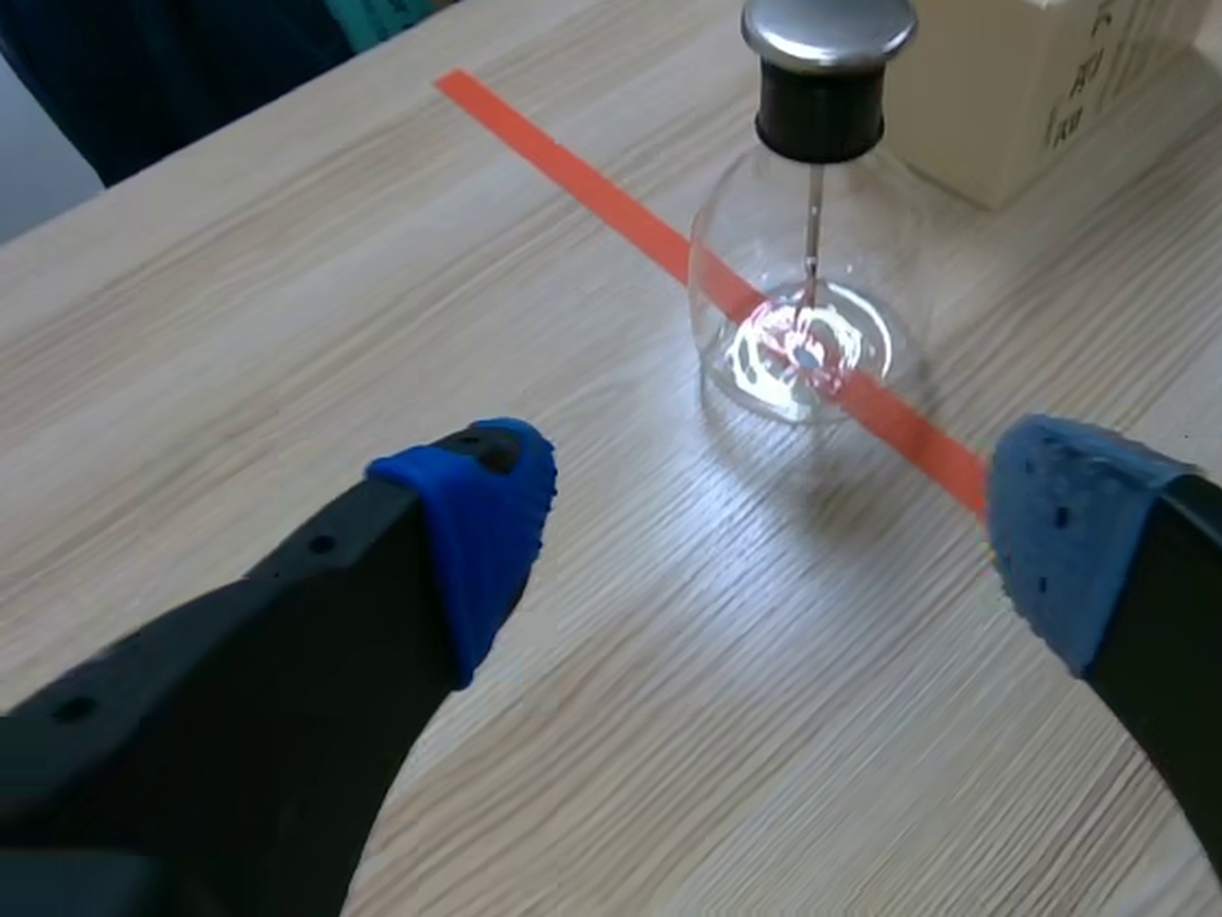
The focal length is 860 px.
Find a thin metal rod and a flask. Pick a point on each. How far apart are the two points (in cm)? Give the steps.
Thin metal rod: at (815, 173), depth ≈ 26.7 cm
Flask: at (811, 271), depth ≈ 29.0 cm
Gap in the image plane ≈ 2.7 cm
Depth gap = 29.0 - 26.7 = 2.3 cm
Distance = sqrt(gap in the image plane^2 + depth gap^2) = sqrt(2.7^2 + 2.3^2) = 3.5 cm
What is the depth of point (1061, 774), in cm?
26.5
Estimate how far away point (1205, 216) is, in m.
0.384
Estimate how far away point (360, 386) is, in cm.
37.8
